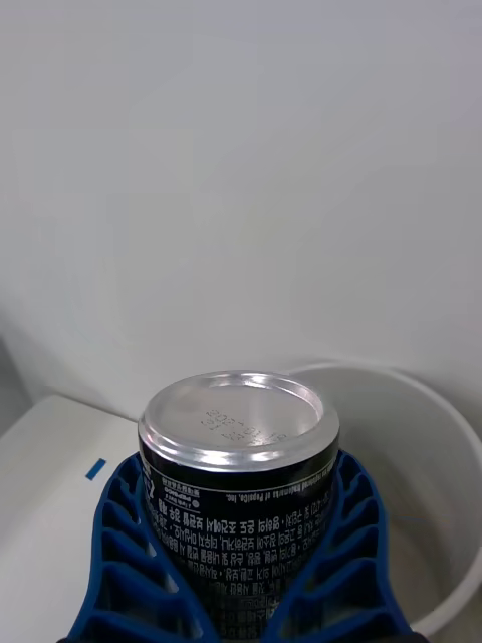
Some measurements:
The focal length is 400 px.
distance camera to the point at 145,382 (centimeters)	55.9
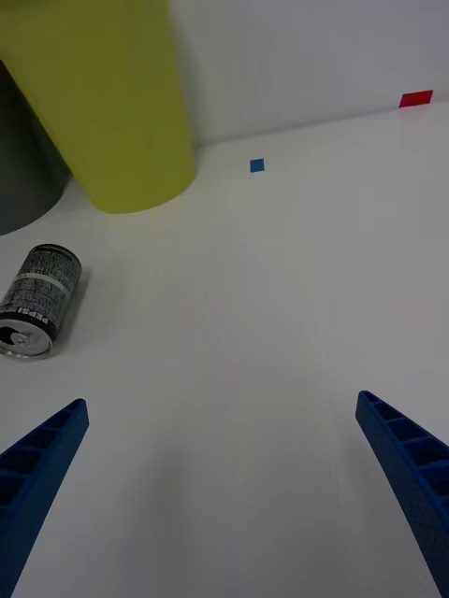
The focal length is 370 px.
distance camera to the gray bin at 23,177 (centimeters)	47.8
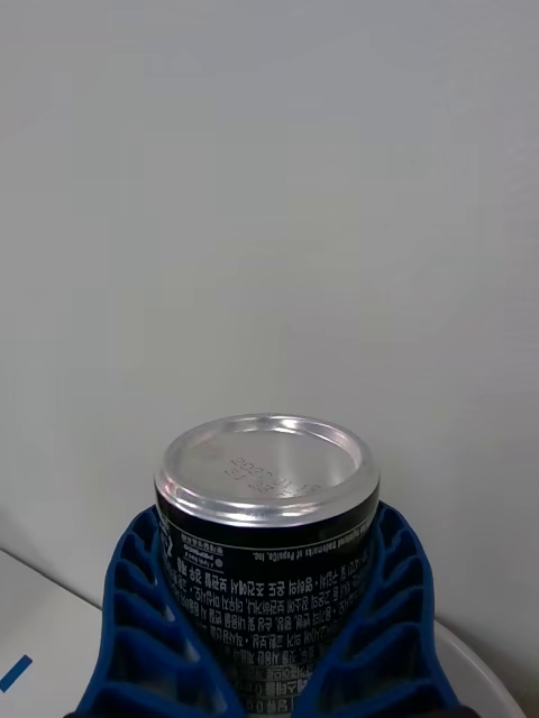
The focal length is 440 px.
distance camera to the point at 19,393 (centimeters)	40.9
